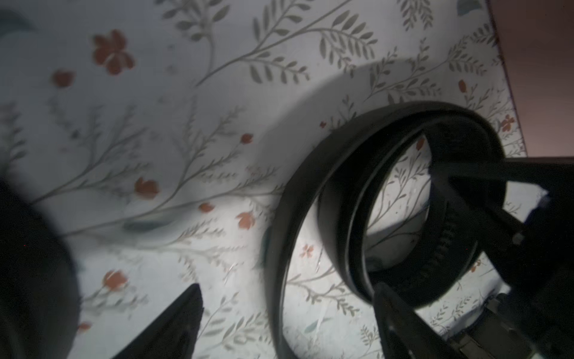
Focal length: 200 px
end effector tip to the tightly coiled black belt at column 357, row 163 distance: 0.071 m
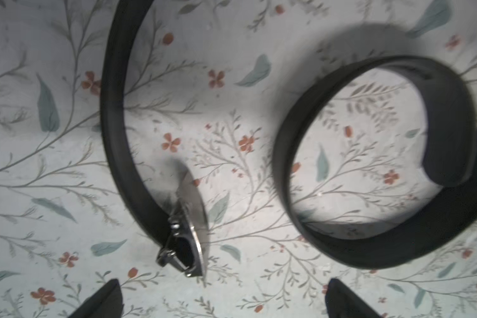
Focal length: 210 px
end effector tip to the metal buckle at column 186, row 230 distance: 0.050 m
